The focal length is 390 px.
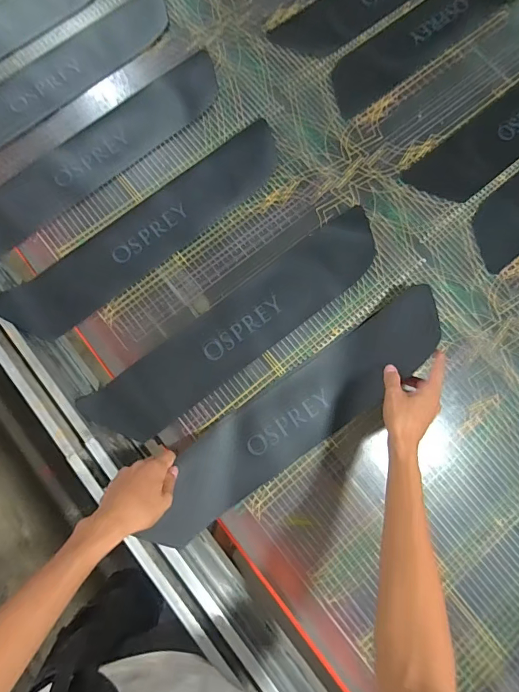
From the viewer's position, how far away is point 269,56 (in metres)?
0.749

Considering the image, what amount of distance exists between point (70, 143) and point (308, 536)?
0.804m

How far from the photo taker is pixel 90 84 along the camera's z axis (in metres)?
0.747

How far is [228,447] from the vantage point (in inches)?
24.00

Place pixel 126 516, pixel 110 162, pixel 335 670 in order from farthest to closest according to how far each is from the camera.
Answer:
1. pixel 110 162
2. pixel 335 670
3. pixel 126 516

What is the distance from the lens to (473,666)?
582 millimetres

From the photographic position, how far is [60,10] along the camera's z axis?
78.3 cm

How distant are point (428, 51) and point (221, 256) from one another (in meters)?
0.604

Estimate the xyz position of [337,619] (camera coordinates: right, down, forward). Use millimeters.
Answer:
(117, 405, 586)

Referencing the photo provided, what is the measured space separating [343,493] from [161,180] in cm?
62.5

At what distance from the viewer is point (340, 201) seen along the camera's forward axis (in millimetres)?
692

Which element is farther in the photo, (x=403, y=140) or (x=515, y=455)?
(x=403, y=140)

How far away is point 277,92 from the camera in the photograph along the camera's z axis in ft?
2.414

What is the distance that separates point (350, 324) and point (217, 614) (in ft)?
1.562

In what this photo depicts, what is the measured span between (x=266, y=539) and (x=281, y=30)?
3.110ft

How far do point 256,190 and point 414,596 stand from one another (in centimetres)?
63.8

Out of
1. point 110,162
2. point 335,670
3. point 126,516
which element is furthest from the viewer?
point 110,162

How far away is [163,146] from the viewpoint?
28.14 inches

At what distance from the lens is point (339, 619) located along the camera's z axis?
0.586m

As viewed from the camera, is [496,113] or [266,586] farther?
[496,113]

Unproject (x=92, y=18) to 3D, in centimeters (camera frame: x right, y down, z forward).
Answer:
(-34.1, -67.0, 78.1)

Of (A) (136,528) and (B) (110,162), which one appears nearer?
(A) (136,528)

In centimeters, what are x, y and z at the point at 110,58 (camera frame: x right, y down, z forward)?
(-29.3, -56.8, 75.6)
